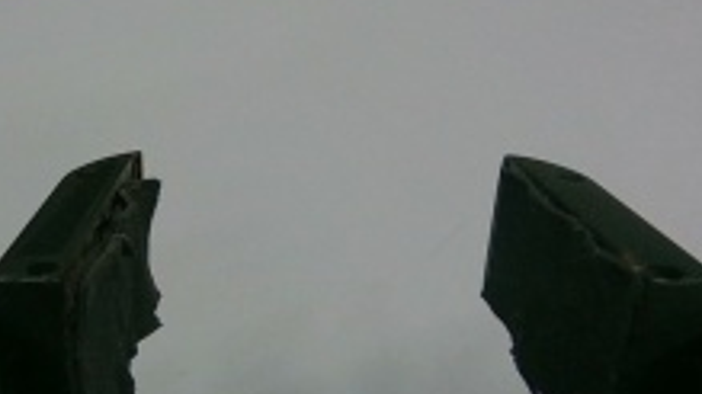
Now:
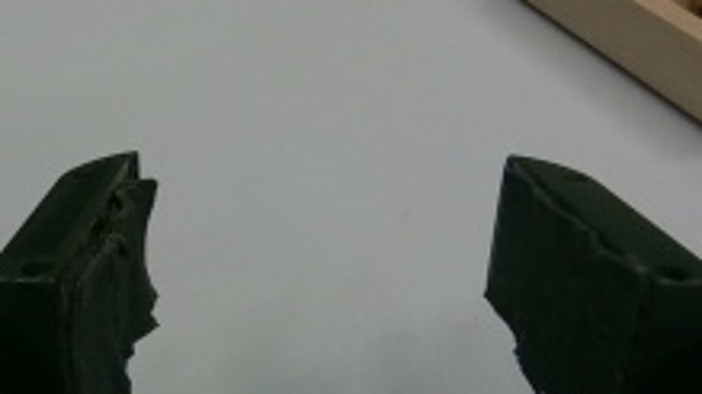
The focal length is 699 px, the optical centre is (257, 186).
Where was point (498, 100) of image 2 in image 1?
[552, 126]
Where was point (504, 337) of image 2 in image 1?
hidden
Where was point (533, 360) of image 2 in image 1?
on the gripper
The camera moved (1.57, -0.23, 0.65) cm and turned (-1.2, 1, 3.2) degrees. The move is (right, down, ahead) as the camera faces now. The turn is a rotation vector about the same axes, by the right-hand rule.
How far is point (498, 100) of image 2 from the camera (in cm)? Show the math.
Match in image 1: (552, 126)
Lens distortion: small
Corrected for the turn = (552, 126) rotated by (1.2, -1, -3.2) degrees = (534, 96)
Parallax in x = 534 - 498 = 36 px
Pixels from centre = 534 - 257 = 277 px
Depth = (focal length · move right - pixels from centre · move ahead) / parallax = (699 · 1.57 - 277 · 0.65) / 36 = (1097.43 - 180.05) / 36 = 917.38 / 36 = 25.5 cm
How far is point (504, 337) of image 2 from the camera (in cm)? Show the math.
Match in image 1: hidden, so can't triangulate
Estimated depth ≈ 18.4 cm
